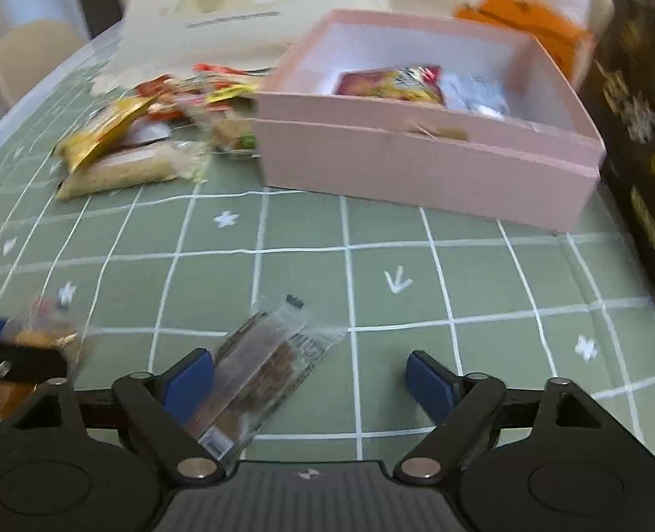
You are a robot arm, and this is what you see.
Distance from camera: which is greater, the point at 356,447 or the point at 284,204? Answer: the point at 284,204
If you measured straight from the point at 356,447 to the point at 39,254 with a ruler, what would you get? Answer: around 250 millimeters
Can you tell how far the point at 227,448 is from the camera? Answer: around 142 millimeters
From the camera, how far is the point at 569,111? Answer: around 202 millimeters
